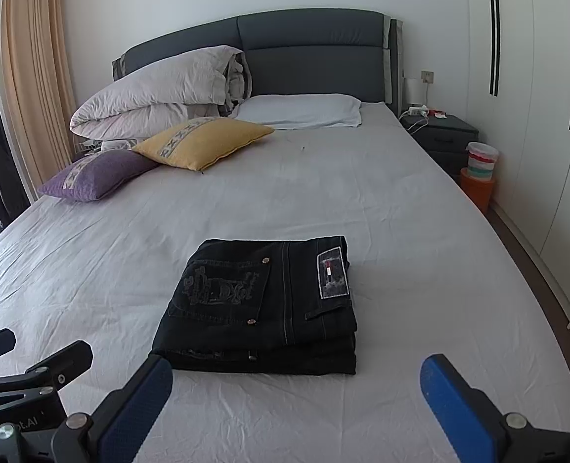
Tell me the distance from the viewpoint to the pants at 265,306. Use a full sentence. From the viewpoint of this photo, the pants at 265,306 is 14 in away.
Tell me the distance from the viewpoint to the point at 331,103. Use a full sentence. From the viewpoint of this photo, the point at 331,103 is 63 in away.
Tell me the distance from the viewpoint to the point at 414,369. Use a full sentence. From the viewpoint of this photo, the point at 414,369 is 12 in away.
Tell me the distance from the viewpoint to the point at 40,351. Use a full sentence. From the viewpoint of this photo, the point at 40,351 is 14 in away.
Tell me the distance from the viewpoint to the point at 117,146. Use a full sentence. From the viewpoint of this photo, the point at 117,146 is 59 in away.
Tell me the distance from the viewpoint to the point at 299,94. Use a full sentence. From the viewpoint of this photo, the point at 299,94 is 71 in away.
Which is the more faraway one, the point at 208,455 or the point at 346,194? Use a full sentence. Between the point at 346,194 and the point at 208,455, the one that lies farther from the camera is the point at 346,194.
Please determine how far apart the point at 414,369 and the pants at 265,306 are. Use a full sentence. Between the point at 414,369 and the pants at 265,306, the distance is 8 in.
